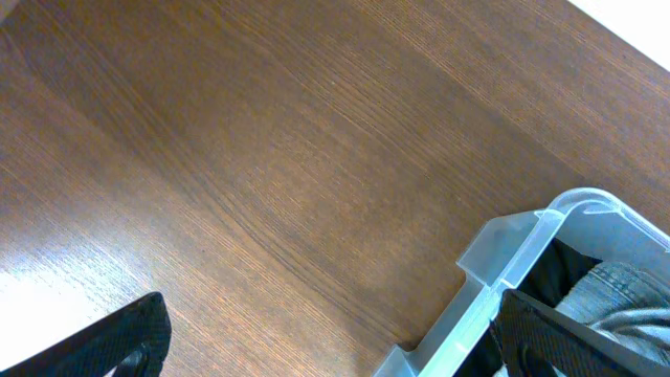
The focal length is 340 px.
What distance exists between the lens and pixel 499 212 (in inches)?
13.97

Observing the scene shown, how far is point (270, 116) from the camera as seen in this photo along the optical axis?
364 mm

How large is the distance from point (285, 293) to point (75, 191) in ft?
0.822

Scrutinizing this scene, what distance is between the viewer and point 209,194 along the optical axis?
359mm

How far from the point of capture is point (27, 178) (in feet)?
1.191

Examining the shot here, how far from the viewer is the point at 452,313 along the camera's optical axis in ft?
1.106

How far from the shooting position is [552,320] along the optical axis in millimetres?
73

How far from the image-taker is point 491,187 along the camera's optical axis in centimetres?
35.6

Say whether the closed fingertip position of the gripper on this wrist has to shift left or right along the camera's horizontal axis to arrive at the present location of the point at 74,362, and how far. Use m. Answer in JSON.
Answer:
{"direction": "left", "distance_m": 0.047}

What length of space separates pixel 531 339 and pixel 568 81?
38.2 cm

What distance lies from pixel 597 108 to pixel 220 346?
0.470 m

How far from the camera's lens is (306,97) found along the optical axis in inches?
14.39

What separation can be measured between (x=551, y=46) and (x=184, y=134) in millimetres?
408

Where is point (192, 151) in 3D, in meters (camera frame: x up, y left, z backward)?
(0.041, 0.154, -0.363)

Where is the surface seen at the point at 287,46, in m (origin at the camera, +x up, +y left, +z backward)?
(0.156, 0.053, -0.370)

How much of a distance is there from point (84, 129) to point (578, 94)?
53.6 cm

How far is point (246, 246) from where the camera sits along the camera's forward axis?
35.5cm

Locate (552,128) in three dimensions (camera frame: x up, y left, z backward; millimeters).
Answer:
(65, -231, -360)

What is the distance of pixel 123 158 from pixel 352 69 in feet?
0.869

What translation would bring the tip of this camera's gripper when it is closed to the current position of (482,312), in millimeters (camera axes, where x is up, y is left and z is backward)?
(-49, -99, -131)

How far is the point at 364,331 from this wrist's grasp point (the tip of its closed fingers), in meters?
0.278

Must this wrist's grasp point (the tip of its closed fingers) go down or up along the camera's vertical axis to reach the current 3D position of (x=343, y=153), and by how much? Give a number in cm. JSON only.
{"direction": "up", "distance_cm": 7.2}
